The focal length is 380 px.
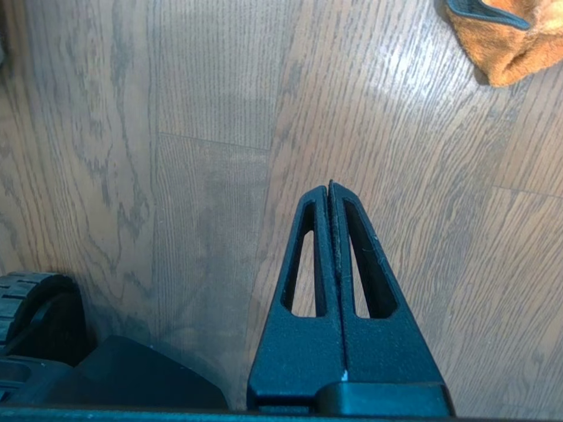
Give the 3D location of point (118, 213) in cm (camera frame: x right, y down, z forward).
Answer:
(-19.8, 0.3, 46.8)

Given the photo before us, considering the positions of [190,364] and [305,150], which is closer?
[305,150]

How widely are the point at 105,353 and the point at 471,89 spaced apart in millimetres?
514

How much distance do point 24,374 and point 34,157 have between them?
0.243 meters

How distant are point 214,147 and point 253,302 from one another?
0.681 feet

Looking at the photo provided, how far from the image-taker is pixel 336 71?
1.263ft

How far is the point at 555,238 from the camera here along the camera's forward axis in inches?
17.04

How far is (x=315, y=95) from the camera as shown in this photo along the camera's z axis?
0.396 m

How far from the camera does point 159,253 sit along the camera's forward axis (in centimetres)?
48.3

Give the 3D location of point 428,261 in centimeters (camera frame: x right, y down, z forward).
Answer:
(18.0, 6.1, 45.6)

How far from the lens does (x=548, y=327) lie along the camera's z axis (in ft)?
1.571

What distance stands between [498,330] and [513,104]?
0.968 feet

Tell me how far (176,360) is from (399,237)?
356 mm

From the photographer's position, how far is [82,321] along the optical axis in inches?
20.35

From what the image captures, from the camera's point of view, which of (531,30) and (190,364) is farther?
(190,364)

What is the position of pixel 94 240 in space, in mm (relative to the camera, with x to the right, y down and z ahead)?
(-236, 37, 485)

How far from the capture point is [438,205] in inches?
16.85

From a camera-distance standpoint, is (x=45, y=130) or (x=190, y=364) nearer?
(x=45, y=130)

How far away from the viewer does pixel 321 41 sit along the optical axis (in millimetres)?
376

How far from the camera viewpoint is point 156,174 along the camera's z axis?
0.445 m

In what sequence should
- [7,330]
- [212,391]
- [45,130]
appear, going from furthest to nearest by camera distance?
[212,391]
[45,130]
[7,330]

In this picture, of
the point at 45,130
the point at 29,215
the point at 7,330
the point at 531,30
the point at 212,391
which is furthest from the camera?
the point at 212,391

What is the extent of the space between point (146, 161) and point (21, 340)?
22.6 centimetres
